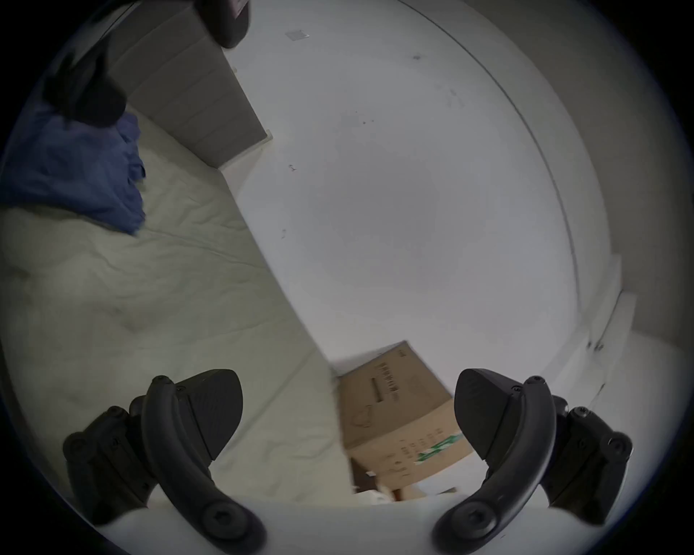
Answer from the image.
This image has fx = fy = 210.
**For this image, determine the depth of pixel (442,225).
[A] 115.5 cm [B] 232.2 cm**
A

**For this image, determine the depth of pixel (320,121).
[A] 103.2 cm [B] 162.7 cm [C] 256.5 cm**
A

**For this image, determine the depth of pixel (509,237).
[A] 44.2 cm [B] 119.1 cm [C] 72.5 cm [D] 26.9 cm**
B

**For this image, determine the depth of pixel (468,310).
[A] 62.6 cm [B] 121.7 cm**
B

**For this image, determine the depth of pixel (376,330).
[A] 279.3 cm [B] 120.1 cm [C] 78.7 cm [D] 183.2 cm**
B

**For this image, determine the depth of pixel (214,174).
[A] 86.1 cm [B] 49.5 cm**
A

